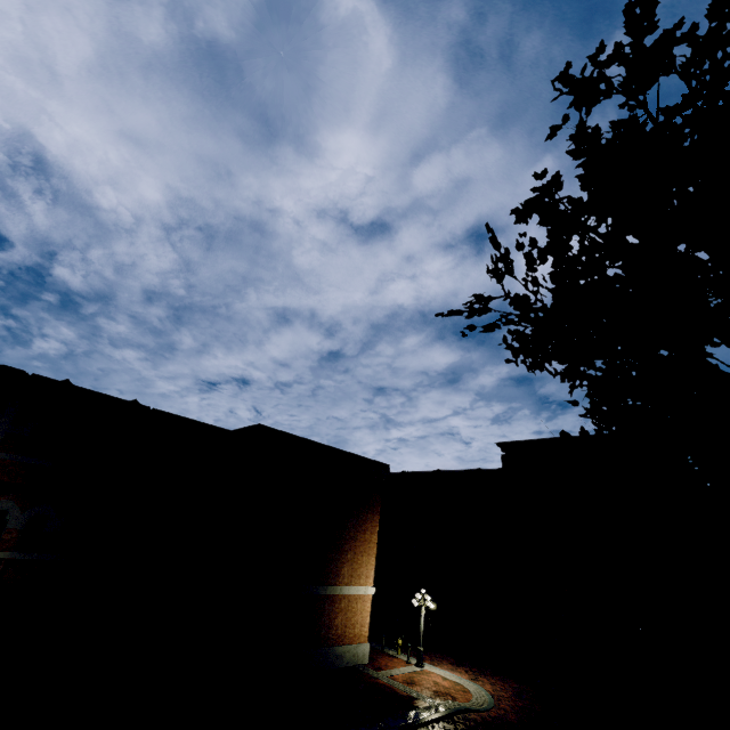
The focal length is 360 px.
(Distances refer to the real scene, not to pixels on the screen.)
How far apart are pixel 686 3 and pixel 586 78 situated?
414ft

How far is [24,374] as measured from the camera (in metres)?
12.5

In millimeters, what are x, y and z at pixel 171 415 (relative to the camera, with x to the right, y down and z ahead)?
(-8111, 2129, 15312)

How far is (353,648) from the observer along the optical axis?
19094 millimetres

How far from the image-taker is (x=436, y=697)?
16281 mm

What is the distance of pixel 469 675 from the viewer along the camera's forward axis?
2008 cm

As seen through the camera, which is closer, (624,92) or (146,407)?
(624,92)

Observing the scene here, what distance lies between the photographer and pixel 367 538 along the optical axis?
70.7 feet

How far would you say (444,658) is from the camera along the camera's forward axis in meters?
22.5

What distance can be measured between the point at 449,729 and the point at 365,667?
19.8 ft

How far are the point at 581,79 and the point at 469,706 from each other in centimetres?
2173

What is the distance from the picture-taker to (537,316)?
443 centimetres

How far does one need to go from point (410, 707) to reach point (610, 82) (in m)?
20.2

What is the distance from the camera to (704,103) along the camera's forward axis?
2598 millimetres

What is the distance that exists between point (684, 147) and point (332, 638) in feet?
73.8

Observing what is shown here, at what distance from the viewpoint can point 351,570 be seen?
2027cm

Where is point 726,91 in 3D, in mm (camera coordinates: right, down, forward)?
(2500, -1892, 2527)

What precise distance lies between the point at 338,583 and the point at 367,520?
3.70 m

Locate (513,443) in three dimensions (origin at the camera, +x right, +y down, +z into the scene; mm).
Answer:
(12859, 6750, 31531)
